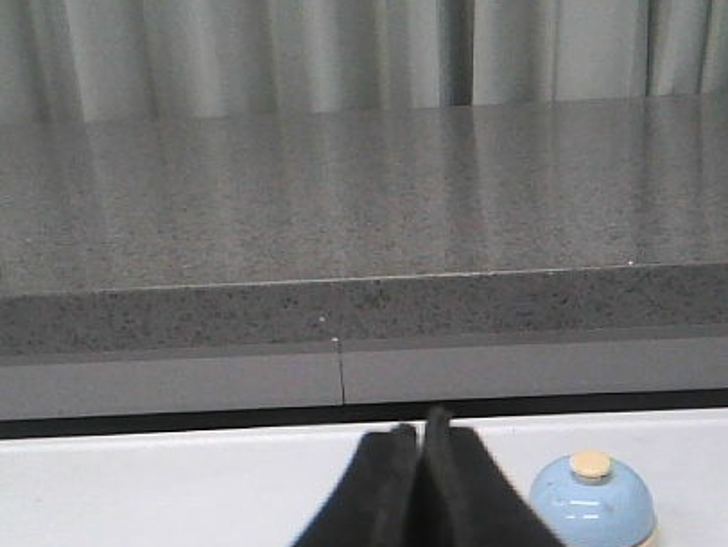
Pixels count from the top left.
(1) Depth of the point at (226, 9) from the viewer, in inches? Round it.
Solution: ~44 in
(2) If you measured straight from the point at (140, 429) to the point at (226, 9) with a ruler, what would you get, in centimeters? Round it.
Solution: ~69 cm
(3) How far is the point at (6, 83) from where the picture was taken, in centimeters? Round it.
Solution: ~118 cm
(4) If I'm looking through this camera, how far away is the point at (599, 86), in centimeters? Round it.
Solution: ~109 cm
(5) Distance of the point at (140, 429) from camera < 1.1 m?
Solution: Yes
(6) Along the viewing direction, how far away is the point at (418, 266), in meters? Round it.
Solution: ~0.53 m
